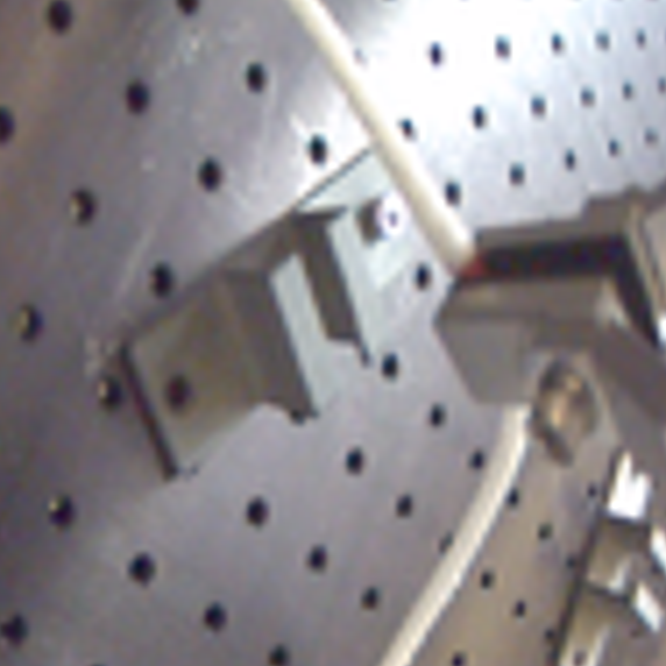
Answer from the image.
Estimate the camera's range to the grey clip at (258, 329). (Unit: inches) About 7.2in from the camera.
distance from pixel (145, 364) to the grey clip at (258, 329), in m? About 0.029m.
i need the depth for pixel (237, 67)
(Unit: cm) 19.2cm, roughly.
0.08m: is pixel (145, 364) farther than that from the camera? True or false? true
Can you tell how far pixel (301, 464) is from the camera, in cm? Depth: 21.1cm.
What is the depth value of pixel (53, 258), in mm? The camera is 165mm from pixel (53, 258).
